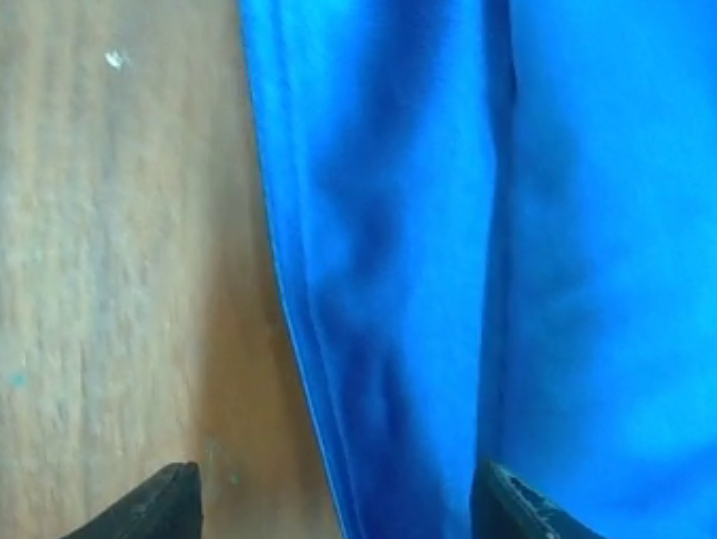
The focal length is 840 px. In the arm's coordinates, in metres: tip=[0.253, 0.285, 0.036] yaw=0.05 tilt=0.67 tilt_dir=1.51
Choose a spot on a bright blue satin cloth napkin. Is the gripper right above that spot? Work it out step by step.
Bright blue satin cloth napkin: pixel (618, 128)
Spot straight below the gripper: (327, 455)
Error right in the image ≈ 0.049 m
Error up in the image ≈ 0.061 m
Image right, in the arm's axes = (cos(yaw), sin(yaw)) = (cos(0.05), sin(0.05)) = (0.999, 0.050)
Image up, in the arm's axes = (-sin(yaw), cos(yaw)) = (-0.050, 0.999)
Move = error right * image right + error up * image up = 0.049 * (0.999, 0.050) + 0.061 * (-0.050, 0.999) = (0.046, 0.063) m
New position = tip + move = (0.253, 0.285) + (0.046, 0.063) = (0.299, 0.348) m
Distance to move = sqrt(0.046^2 + 0.063^2) = 0.078 m
Lined up (within 0.02 m)? 0.078 >= 0.02, so no
